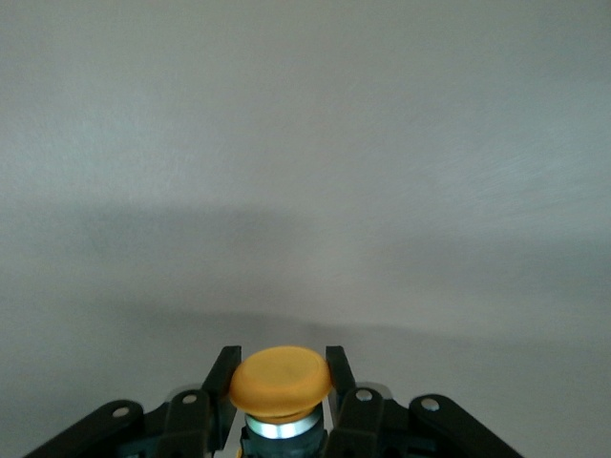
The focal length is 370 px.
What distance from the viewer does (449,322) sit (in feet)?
0.706

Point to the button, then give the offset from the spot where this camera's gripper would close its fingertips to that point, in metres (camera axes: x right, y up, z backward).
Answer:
[281, 382], offset (0.001, 0.005, 0.031)

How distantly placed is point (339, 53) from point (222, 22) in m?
0.069

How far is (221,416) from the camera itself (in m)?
0.124

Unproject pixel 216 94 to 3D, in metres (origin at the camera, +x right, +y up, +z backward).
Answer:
(-0.053, 0.079, -0.214)

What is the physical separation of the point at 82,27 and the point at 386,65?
17.9 cm

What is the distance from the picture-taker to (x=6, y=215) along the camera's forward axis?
0.229 m

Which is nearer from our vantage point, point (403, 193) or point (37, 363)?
point (403, 193)

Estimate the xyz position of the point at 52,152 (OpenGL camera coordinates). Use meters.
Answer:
(-0.156, 0.048, -0.224)

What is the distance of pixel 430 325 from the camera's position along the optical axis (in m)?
0.216

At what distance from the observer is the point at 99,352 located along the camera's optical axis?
0.232 metres

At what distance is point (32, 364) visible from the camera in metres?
0.237

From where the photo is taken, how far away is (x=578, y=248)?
0.677ft

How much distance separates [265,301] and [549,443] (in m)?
0.188

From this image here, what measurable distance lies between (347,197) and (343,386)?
11.6 centimetres

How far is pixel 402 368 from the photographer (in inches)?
8.63

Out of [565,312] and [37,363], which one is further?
[37,363]
